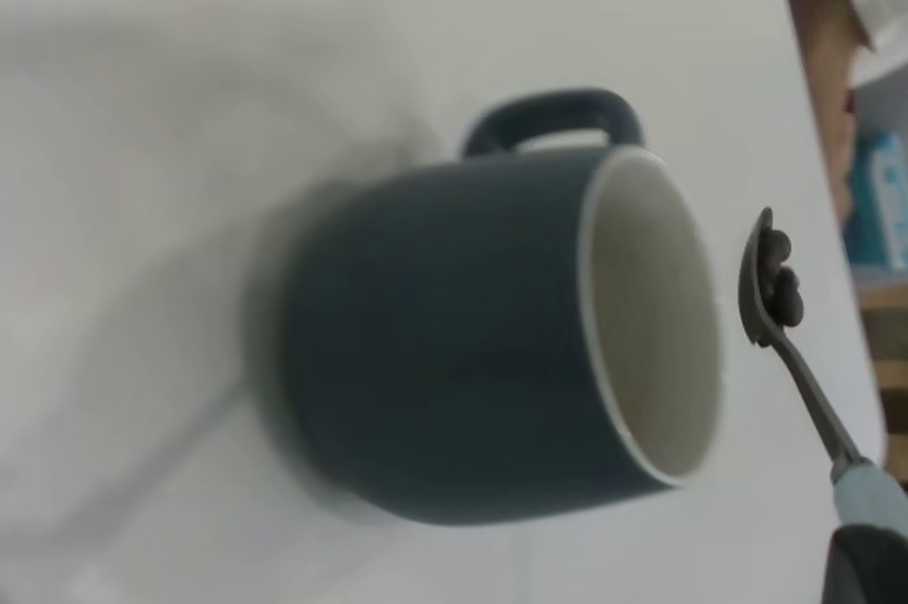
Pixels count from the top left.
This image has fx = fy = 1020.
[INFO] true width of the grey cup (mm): 119
